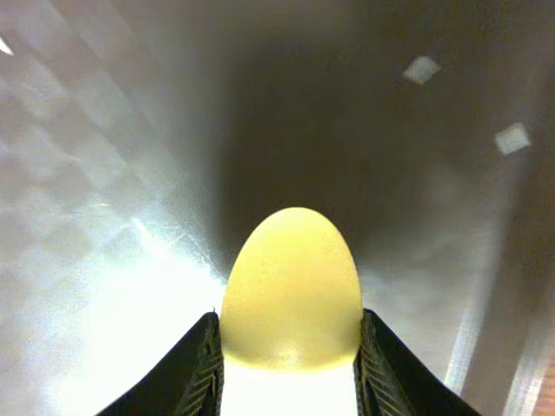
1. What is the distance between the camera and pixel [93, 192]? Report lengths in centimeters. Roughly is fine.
The camera is 11 centimeters from pixel [93, 192].
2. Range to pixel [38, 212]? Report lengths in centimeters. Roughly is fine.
11 centimeters, roughly.
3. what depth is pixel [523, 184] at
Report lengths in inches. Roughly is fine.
Close to 4 inches.
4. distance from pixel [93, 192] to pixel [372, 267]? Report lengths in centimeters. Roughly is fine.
9 centimeters
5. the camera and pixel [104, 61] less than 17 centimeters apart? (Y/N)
Y
